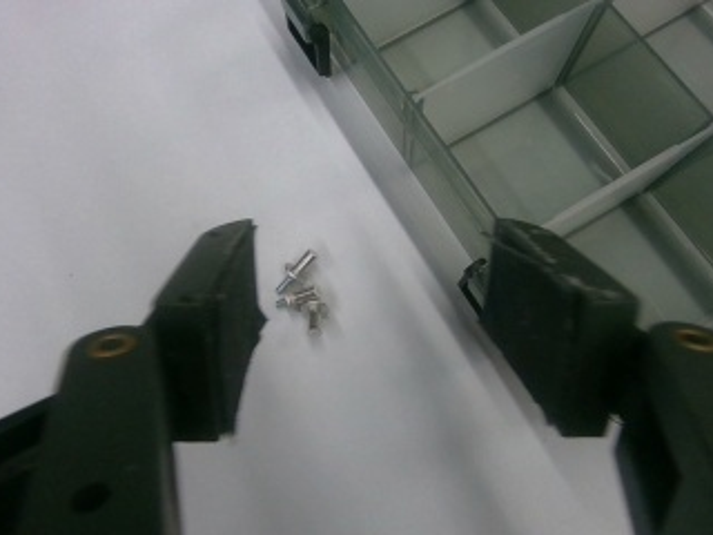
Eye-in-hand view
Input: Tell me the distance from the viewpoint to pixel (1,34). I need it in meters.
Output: 0.201 meters
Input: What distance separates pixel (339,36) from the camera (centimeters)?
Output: 15.0 centimeters
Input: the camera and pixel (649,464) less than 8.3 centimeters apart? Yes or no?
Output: yes
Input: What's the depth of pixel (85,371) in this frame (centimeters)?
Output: 6.6 centimeters
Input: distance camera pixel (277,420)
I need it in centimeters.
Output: 15.5 centimeters
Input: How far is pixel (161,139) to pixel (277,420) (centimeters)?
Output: 11.4 centimeters
